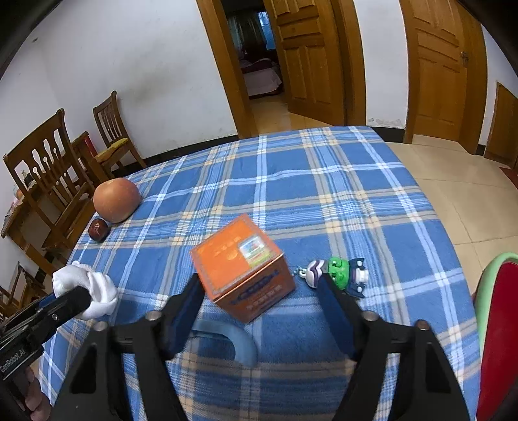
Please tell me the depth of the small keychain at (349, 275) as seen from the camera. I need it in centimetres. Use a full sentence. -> The z-distance from the camera to the small keychain at (349, 275) is 12.2 cm.
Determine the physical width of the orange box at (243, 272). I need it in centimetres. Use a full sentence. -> For the orange box at (243, 272), the width is 4.5 cm.
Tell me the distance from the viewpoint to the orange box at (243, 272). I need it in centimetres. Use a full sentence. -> From the lens, the orange box at (243, 272) is about 9.9 cm away.
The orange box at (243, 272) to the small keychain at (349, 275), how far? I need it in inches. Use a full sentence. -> Taking depth into account, the orange box at (243, 272) and the small keychain at (349, 275) are 2.9 in apart.
